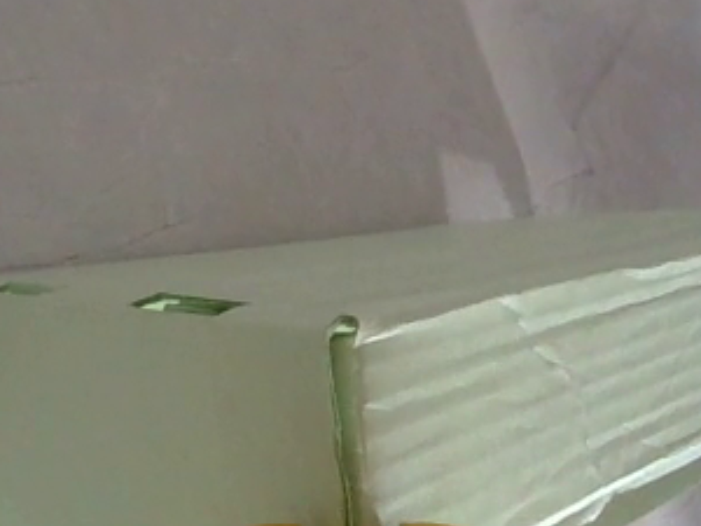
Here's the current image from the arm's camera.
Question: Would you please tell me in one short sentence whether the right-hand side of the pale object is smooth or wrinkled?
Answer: It is wrinkled, with ridges and creases running across it.

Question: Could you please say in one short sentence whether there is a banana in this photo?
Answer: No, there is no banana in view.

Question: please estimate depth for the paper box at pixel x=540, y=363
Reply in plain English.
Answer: That's 4.4 inches.

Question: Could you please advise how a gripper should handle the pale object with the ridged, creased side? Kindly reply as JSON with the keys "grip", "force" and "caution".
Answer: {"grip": "close on a sturdy edge or opposite faces", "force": "gentle to moderate", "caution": "avoid squeezing the creased side, as it may crumple or tear"}

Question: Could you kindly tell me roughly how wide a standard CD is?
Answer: About 12 centimetres

